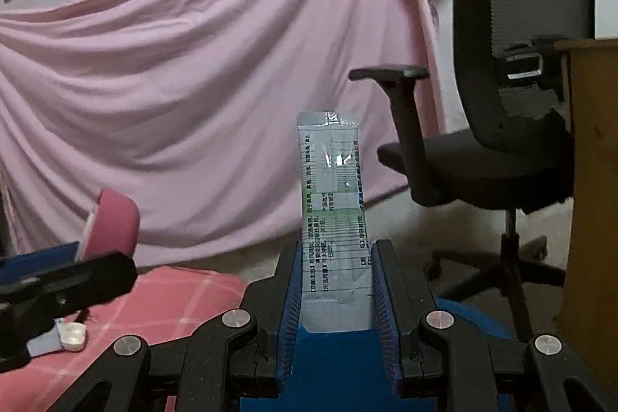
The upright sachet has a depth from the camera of 5 in.
